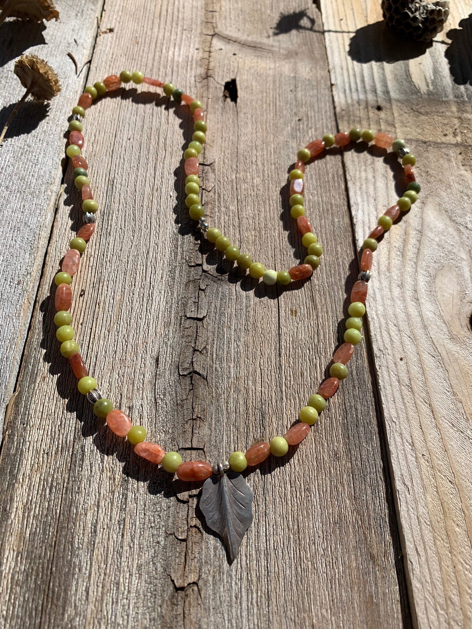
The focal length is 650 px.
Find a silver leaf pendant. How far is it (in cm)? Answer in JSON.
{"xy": [228, 508], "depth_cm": 25.2}
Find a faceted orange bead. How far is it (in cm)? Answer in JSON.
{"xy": [194, 471], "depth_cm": 25.8}
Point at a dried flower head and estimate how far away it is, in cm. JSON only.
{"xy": [37, 77], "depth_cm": 31.9}
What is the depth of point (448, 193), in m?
0.335
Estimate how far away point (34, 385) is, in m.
0.270
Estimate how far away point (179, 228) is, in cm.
31.9
